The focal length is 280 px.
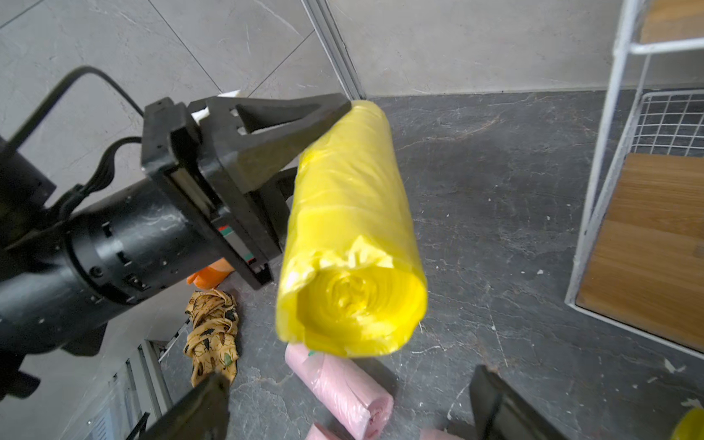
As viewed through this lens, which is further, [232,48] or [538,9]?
[232,48]

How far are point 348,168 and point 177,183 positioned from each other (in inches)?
2.74

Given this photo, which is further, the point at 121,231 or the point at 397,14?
the point at 397,14

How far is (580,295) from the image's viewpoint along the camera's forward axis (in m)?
0.266

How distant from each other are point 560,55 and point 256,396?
63.4 cm

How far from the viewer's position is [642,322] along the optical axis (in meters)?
0.236

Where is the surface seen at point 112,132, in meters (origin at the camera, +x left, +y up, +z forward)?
(0.394, 0.135, 0.470)

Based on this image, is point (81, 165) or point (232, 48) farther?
point (232, 48)

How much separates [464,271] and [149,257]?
1.046 ft

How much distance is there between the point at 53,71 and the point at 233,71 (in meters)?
0.262

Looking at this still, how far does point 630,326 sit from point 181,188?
0.352 m

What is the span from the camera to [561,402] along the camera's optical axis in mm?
239

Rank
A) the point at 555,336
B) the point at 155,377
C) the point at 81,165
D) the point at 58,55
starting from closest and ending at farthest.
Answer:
the point at 555,336 → the point at 58,55 → the point at 81,165 → the point at 155,377

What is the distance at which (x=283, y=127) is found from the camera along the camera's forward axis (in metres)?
0.134

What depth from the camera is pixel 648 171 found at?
11.85 inches

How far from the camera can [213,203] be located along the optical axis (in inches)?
5.06

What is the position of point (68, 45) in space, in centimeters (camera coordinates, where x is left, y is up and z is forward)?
(41.1, 23.5, 41.5)

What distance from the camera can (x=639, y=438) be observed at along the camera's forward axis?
0.208 m

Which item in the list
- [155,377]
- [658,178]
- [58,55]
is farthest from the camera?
[155,377]

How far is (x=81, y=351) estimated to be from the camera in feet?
0.471

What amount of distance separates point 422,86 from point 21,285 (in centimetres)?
66.3

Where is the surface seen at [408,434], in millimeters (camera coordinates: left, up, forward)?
(-56, -199, 277)

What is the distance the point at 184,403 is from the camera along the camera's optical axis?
0.250 ft
